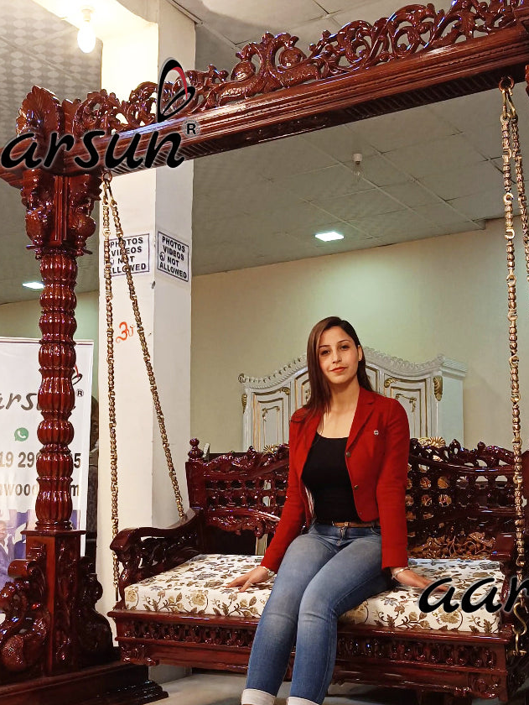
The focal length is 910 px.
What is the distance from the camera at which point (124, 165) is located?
372 centimetres

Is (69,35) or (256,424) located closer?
(69,35)

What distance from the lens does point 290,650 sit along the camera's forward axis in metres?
2.85

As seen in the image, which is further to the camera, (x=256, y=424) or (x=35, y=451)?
(x=256, y=424)

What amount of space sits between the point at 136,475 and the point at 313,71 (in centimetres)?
204

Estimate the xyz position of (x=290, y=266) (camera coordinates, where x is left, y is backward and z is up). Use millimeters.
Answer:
(-265, -9286, 868)

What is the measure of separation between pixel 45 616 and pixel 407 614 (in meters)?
1.46

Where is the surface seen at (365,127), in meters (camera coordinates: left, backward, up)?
(-0.66, -6.04, 1.47)

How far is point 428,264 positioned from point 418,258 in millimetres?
128

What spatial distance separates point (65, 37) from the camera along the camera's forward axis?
16.3 ft

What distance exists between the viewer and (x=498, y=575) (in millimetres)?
3064

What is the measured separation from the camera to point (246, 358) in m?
9.41

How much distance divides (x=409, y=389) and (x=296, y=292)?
82.7 inches

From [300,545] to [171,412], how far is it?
1.49 m

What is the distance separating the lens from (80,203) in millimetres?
3824

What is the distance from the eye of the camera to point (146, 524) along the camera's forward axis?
13.8 ft

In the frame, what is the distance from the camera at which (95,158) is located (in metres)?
3.77

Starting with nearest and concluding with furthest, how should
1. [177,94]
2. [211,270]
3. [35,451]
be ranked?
[177,94]
[35,451]
[211,270]

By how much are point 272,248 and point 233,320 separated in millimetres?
1065

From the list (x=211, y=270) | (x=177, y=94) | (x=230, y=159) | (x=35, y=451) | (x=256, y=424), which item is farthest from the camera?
(x=211, y=270)

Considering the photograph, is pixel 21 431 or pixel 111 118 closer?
pixel 111 118

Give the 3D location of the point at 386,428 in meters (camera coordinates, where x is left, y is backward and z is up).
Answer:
(-0.43, -3.20, -0.27)

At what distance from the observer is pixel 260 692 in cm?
273
